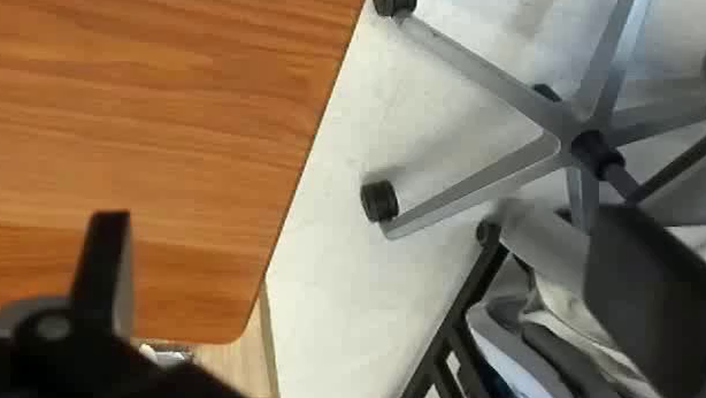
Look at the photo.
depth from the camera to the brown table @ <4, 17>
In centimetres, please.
41.6 centimetres.
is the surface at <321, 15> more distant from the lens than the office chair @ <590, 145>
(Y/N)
N.
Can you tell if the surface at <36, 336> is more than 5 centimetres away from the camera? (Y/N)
Y.
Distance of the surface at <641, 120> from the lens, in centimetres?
140.8 centimetres.
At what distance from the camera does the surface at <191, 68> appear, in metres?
0.460 metres.
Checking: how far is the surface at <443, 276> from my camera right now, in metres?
1.697 metres.
